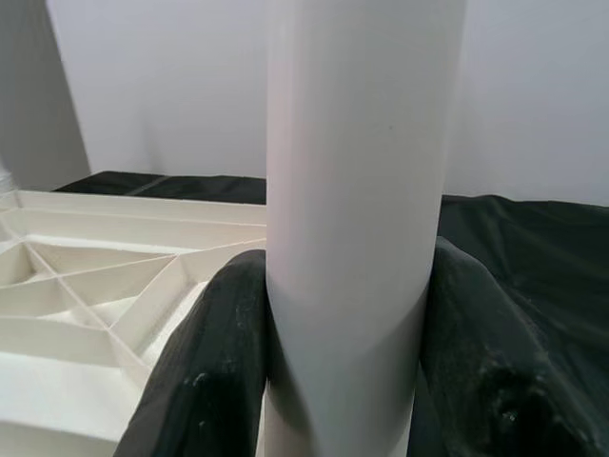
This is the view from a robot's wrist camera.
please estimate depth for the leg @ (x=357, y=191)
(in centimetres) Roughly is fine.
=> 6 cm.
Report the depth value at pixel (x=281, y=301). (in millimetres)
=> 71 mm.
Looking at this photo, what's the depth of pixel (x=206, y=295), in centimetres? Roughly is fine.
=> 7 cm.
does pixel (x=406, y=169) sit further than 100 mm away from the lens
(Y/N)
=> N.
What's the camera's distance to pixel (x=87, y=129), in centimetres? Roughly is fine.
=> 80 cm.
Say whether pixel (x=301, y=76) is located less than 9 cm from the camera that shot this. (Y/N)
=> Y.
